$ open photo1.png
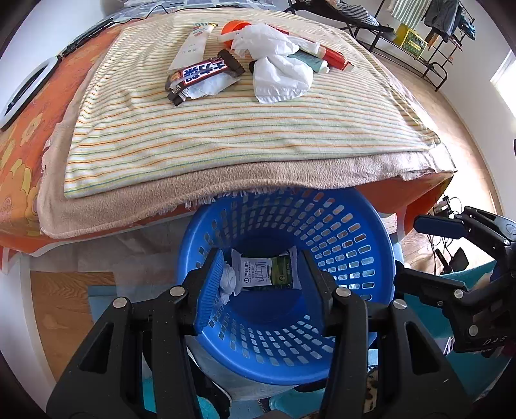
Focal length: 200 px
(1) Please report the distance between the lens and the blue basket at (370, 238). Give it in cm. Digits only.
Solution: 23.7
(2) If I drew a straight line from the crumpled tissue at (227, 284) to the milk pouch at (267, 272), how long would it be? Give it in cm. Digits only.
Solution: 8.9
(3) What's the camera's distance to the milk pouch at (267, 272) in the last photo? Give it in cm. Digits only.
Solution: 39.7
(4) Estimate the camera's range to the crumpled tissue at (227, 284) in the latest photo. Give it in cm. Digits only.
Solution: 35.4
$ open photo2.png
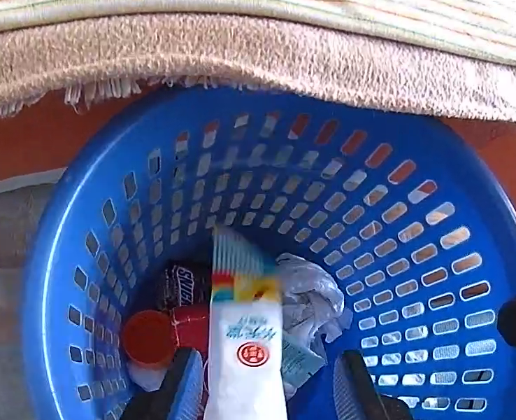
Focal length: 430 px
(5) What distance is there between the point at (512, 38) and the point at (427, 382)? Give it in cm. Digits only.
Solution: 22.1
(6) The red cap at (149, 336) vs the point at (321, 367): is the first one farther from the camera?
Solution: No.
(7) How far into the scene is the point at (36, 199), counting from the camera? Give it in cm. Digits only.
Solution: 38.9
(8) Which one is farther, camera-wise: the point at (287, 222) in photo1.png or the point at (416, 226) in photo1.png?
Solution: point at (287, 222) in photo1.png
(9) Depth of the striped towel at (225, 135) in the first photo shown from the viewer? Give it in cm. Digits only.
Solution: 15.9
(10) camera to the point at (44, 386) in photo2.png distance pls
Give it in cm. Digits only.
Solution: 13.0
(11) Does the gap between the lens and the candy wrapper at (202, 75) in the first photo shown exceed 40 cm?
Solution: No.
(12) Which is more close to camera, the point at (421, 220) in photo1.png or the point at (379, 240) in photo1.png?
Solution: point at (421, 220) in photo1.png
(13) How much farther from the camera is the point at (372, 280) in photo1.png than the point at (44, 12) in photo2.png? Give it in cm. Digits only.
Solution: 11.6
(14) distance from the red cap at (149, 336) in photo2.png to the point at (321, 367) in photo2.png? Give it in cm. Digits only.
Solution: 16.3
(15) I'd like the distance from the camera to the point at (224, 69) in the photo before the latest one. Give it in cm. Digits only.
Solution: 17.7
